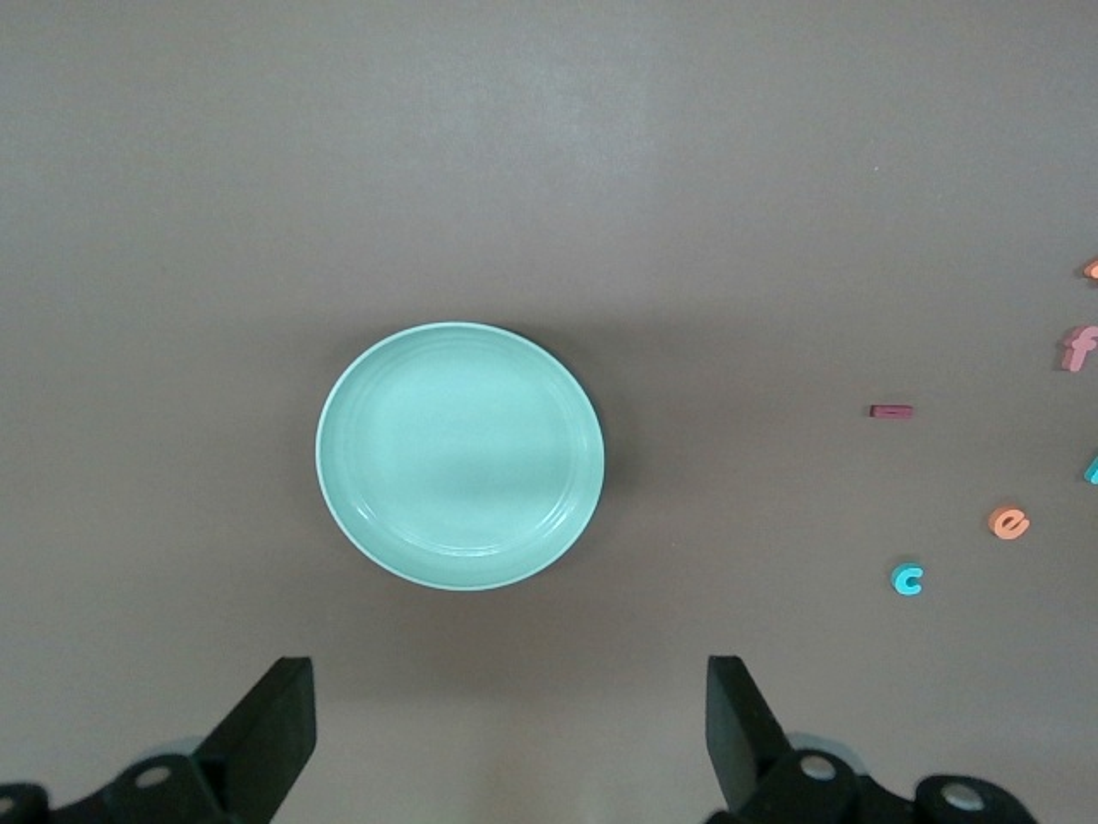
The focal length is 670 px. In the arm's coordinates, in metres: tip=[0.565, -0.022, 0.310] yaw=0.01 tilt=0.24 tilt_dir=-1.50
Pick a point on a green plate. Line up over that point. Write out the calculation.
Green plate: at (458, 438)
Where the gripper would land: (531, 365)
Offset right in the image ≈ -0.053 m
Offset up in the image ≈ -0.054 m
Image right, in the arm's axes = (cos(yaw), sin(yaw)) = (cos(0.01), sin(0.01)) = (1.000, 0.010)
Image up, in the arm's axes = (-sin(yaw), cos(yaw)) = (-0.010, 1.000)
Move = offset right × image right + offset up × image up = -0.053 × (1.000, 0.010) + (-0.054) × (-0.010, 1.000) = (-0.052, -0.055) m
Goal = tip + move = (0.565, -0.022) + (-0.052, -0.055) = (0.513, -0.077) m
Length of the move = √((-0.052)² + (-0.055)²) = 0.076 m
Lined up before the move (within 0.02 m)? 0.076 ≥ 0.02, so no
